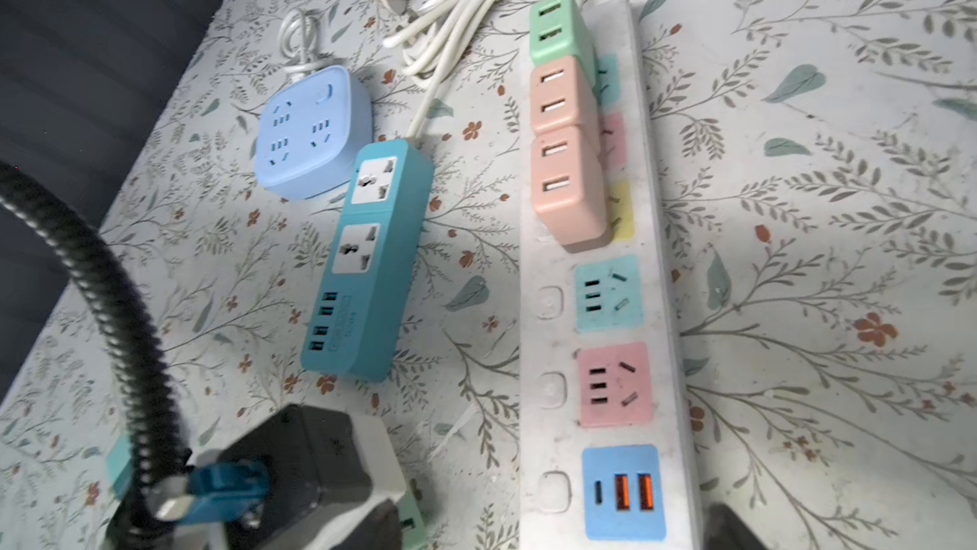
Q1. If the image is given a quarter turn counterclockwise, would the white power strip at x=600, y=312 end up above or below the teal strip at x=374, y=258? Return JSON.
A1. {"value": "above"}

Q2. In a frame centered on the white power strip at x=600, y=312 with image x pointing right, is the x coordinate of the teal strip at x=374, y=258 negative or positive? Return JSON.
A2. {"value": "negative"}

